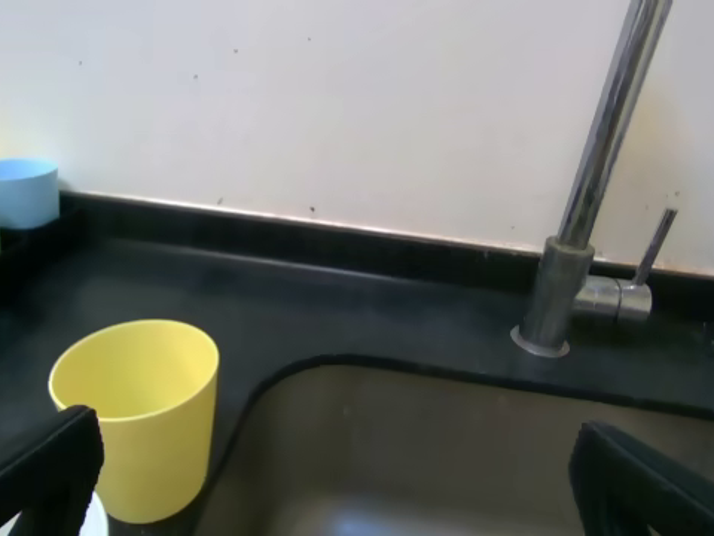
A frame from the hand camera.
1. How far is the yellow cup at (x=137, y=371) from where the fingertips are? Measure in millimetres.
roughly 208 millimetres
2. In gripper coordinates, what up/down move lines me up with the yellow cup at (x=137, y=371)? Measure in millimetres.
It's 103 millimetres down in the gripper's frame.
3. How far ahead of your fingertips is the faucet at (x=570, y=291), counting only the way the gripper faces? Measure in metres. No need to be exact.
0.26 metres along the approach axis.
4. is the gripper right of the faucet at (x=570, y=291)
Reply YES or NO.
NO
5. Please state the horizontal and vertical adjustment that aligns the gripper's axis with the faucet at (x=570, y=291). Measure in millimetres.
You'd move 175 millimetres right and 119 millimetres down.
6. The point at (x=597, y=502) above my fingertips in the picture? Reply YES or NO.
NO.
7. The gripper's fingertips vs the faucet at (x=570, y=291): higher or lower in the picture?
The gripper's fingertips are lower in the picture.
